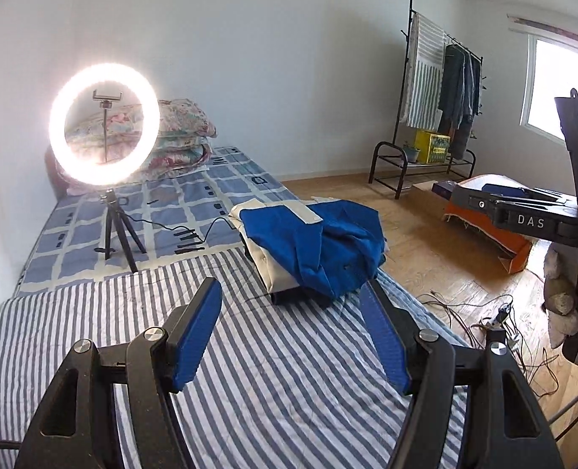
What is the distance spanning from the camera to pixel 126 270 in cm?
54.5

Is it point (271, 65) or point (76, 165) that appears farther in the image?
point (271, 65)

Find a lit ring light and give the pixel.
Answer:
(104, 127)

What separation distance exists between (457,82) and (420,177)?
984 millimetres

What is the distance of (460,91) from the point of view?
157.0cm

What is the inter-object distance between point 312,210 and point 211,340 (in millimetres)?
381

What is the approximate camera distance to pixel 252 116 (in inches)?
60.80

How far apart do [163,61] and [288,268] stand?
1373 mm

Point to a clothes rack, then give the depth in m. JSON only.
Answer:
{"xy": [443, 89], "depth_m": 1.683}

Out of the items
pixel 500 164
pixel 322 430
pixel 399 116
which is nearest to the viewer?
pixel 322 430

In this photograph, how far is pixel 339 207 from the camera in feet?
2.096

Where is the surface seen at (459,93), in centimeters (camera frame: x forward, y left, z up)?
(158.6, -142.8, 114.4)

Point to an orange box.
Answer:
(494, 224)

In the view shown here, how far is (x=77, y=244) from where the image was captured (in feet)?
1.941

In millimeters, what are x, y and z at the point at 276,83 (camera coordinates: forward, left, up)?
(1489, 81, 979)

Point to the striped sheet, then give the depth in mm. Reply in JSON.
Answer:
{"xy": [118, 329], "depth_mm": 399}

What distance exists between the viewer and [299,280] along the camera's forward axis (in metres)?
0.480

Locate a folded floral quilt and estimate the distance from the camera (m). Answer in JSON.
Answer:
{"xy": [186, 131], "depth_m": 0.895}

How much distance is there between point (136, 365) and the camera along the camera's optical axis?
6.1cm

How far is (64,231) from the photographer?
0.635m

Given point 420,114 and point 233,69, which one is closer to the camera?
point 233,69

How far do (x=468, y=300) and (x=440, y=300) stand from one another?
0.173m
